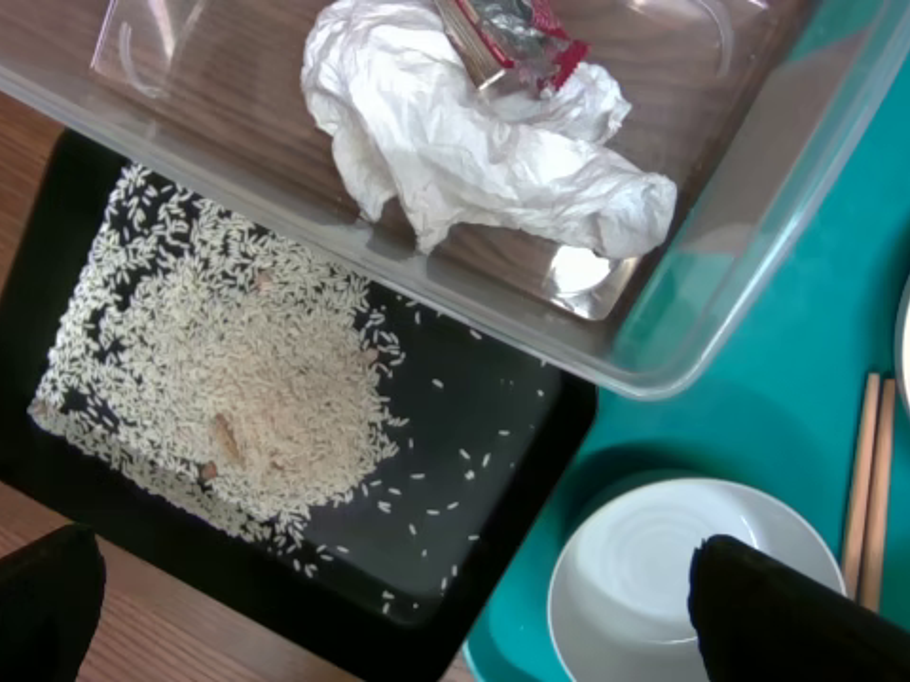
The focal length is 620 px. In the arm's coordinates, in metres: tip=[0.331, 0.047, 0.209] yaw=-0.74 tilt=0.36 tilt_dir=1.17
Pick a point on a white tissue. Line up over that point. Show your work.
White tissue: at (484, 161)
Going straight down, the gripper lands at: (452, 359)
Offset right in the picture ≈ 0.013 m
Offset up in the picture ≈ 0.086 m
Picture right, in the arm's axes = (cos(yaw), sin(yaw)) = (cos(-0.74), sin(-0.74)) = (0.738, -0.674)
Picture up, in the arm's axes = (-sin(yaw), cos(yaw)) = (0.674, 0.738)
Move = offset right × picture right + offset up × picture up = 0.013 × (0.738, -0.674) + 0.086 × (0.674, 0.738) = (0.068, 0.055) m
Target = tip + move = (0.331, 0.047) + (0.068, 0.055) = (0.399, 0.102) m
Length of the move = √(0.068² + 0.055²) = 0.087 m
Already lined up (within 0.02 m)? 0.087 ≥ 0.02, so no
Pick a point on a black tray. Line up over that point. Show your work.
Black tray: at (400, 645)
Going straight down, the gripper lands at: (452, 359)
Offset right in the picture ≈ -0.023 m
Offset up in the picture ≈ -0.153 m
Picture right, in the arm's axes = (cos(yaw), sin(yaw)) = (cos(-0.74), sin(-0.74)) = (0.738, -0.674)
Picture up, in the arm's axes = (-sin(yaw), cos(yaw)) = (0.674, 0.738)
Move = offset right × picture right + offset up × picture up = -0.023 × (0.738, -0.674) + (-0.153) × (0.674, 0.738) = (-0.120, -0.097) m
Target = tip + move = (0.331, 0.047) + (-0.120, -0.097) = (0.211, -0.050) m
Length of the move = √((-0.120)² + (-0.097)²) = 0.154 m
Already lined up (within 0.02 m)? 0.154 ≥ 0.02, so no
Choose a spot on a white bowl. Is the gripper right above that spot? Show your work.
White bowl: at (622, 635)
Going straight down, the gripper lands at: (452, 359)
Offset right in the picture ≈ 0.089 m
Offset up in the picture ≈ -0.139 m
Picture right, in the arm's axes = (cos(yaw), sin(yaw)) = (cos(-0.74), sin(-0.74)) = (0.738, -0.674)
Picture up, in the arm's axes = (-sin(yaw), cos(yaw)) = (0.674, 0.738)
Move = offset right × picture right + offset up × picture up = 0.089 × (0.738, -0.674) + (-0.139) × (0.674, 0.738) = (-0.028, -0.163) m
Target = tip + move = (0.331, 0.047) + (-0.028, -0.163) = (0.303, -0.116) m
Length of the move = √((-0.028)² + (-0.163)²) = 0.165 m
Lined up (within 0.02 m)? 0.165 ≥ 0.02, so no
